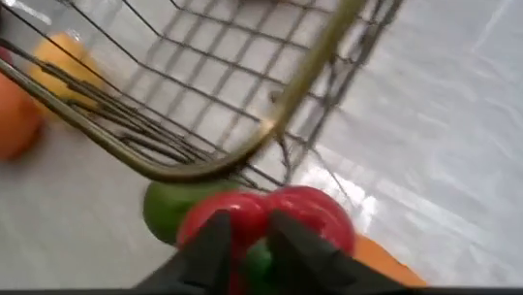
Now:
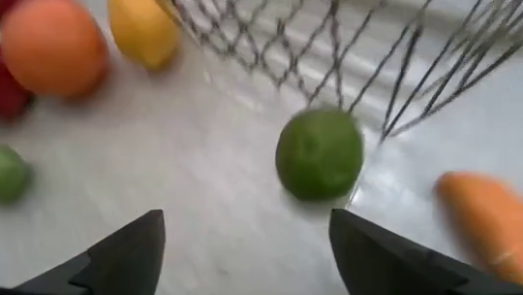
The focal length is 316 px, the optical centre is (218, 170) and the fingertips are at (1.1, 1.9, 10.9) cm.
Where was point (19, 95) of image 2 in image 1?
out of view
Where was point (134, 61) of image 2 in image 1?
[61, 118]
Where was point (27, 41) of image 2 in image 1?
out of view
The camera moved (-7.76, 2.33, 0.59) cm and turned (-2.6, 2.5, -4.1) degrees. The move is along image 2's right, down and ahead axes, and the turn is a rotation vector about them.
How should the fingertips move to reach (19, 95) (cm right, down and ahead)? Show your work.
In image 1: out of view, so can't triangulate
Estimated depth ≈ 27.4 cm
Right of the camera ≈ -17.5 cm
Down from the camera ≈ -6.5 cm
Offset = (right, down, depth) - fingertips = (-17.5, -6.5, 27.4) - (1.1, 1.9, 10.9) = (-18.6, -8.4, 16.5) cm
If I closed now, would that point be between the fingertips? no
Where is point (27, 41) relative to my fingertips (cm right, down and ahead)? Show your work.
In image 1: out of view, so can't triangulate
Estimated depth ≈ 22.3 cm
Right of the camera ≈ -13.7 cm
Down from the camera ≈ -9.2 cm
Offset = (right, down, depth) - fingertips = (-13.7, -9.2, 22.3) - (1.1, 1.9, 10.9) = (-14.8, -11.1, 11.4) cm
If I closed now, would that point be between the fingertips? no
